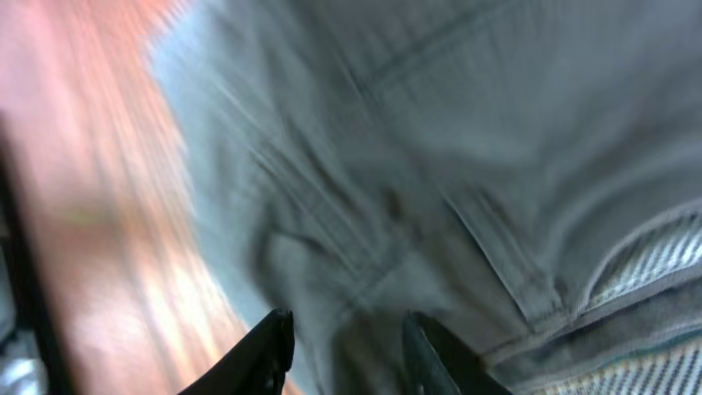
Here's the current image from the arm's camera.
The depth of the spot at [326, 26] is 190 mm.
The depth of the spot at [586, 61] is 138 mm.
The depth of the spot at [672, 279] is 116 mm.
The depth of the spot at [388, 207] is 160 mm.
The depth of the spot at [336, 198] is 170 mm.
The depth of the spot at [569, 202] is 133 mm.
